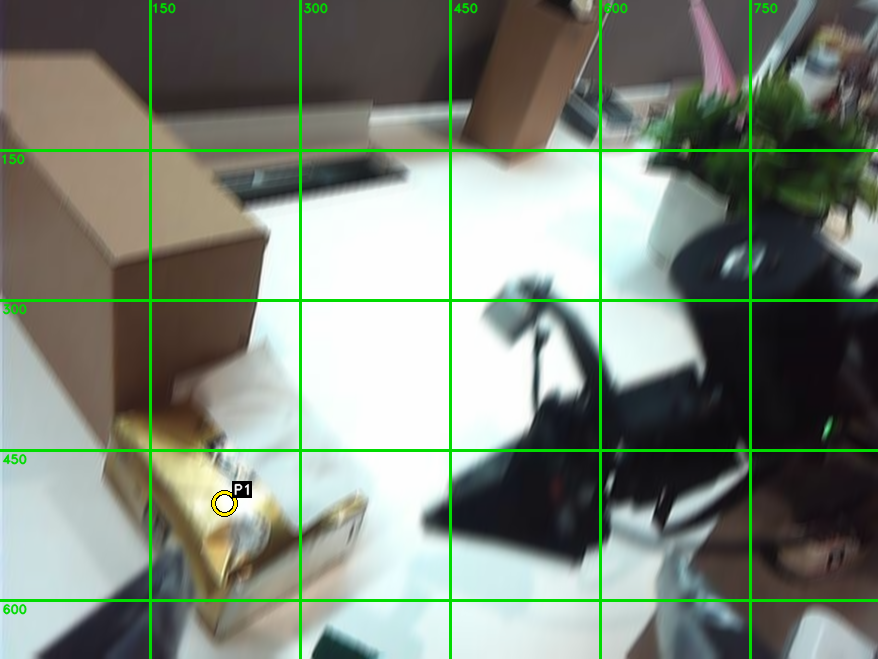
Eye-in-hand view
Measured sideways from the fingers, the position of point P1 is 144 millimeters left.
